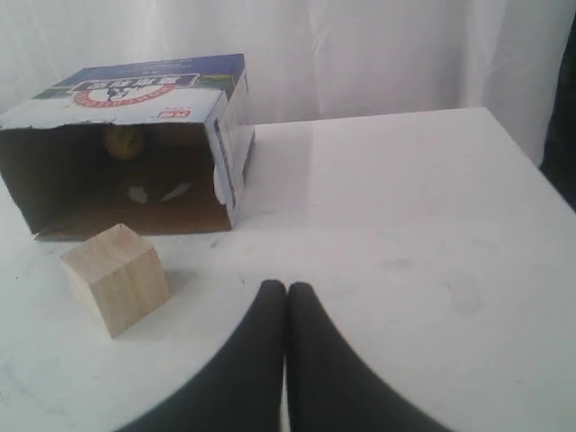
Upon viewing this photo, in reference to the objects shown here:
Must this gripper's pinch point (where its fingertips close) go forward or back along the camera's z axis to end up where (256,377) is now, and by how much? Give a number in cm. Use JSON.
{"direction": "back", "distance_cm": 4.8}

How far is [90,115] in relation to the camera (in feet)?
1.54

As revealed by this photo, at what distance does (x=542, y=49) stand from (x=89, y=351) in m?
0.77

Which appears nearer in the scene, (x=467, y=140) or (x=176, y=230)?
(x=176, y=230)

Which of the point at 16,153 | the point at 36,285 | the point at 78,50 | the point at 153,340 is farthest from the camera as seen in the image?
the point at 78,50

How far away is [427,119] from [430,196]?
231 millimetres

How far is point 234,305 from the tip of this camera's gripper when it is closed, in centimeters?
30.6

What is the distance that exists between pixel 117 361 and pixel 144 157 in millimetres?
377

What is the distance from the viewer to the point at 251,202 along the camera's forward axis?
0.56 meters

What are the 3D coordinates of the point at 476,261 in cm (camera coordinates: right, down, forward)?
(18.4, 6.2, 43.1)

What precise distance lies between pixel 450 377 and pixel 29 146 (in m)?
0.50

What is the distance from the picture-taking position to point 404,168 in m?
0.59

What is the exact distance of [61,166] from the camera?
58.0cm

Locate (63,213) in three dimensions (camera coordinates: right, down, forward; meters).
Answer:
(-0.284, 0.021, 0.569)

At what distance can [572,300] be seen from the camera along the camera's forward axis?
14.95 inches

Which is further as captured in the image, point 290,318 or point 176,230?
point 176,230

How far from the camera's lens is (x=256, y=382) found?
2.80 inches

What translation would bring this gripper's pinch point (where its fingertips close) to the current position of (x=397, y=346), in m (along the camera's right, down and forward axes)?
(0.090, 0.088, 0.239)

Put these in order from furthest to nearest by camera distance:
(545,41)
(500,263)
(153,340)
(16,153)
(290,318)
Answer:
(545,41), (16,153), (500,263), (153,340), (290,318)

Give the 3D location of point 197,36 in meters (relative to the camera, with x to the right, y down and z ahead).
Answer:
(-0.148, -0.268, 0.745)

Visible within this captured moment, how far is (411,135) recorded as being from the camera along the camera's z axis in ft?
2.22

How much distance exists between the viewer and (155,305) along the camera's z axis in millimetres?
417

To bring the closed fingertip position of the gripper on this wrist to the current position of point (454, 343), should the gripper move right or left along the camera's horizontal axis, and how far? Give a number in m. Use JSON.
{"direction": "right", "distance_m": 0.134}

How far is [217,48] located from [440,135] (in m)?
0.39

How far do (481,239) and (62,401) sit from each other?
406 mm

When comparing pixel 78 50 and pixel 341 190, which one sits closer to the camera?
pixel 341 190

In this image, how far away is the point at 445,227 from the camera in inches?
18.90
